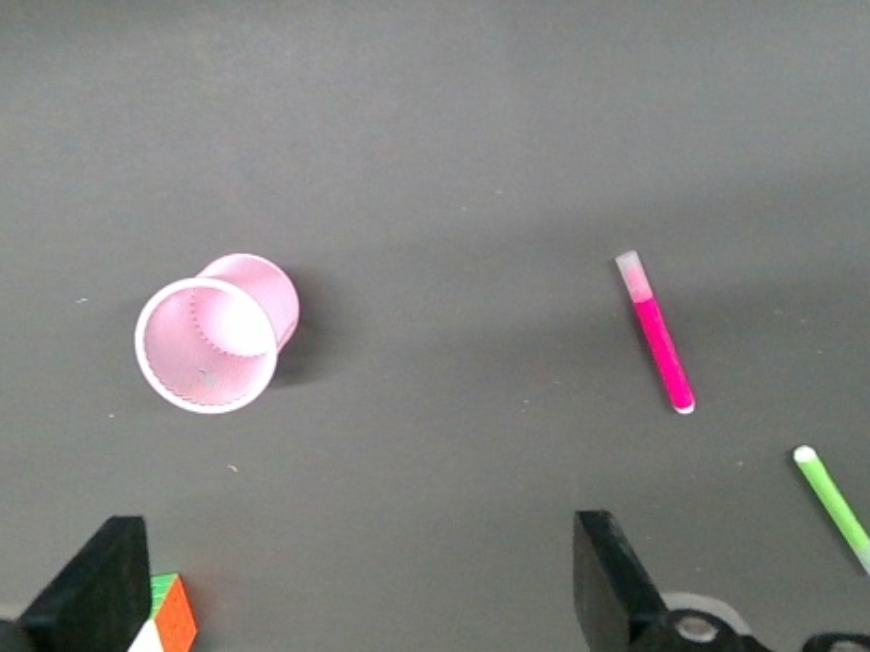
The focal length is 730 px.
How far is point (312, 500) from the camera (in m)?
0.59
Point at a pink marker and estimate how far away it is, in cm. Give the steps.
Location: (636, 279)
Edge pixels: (626, 254), (687, 412)
Span in the image = √((687 - 626)² + (412 - 254)²) = 169 px
Real span ≈ 12.7 cm
Distance from the camera = focal length · real span / span in the image = 730 · 12.7 / 169 = 54.9 cm
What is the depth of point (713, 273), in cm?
52.5
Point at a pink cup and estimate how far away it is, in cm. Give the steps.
Location: (213, 329)
Edge pixels: (147, 377), (296, 297)
Span in the image = √((296 - 147)² + (377 - 297)²) = 169 px
Real span ≈ 11.8 cm
Distance from the camera = focal length · real span / span in the image = 730 · 11.8 / 169 = 51.0 cm
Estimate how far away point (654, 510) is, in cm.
57.1
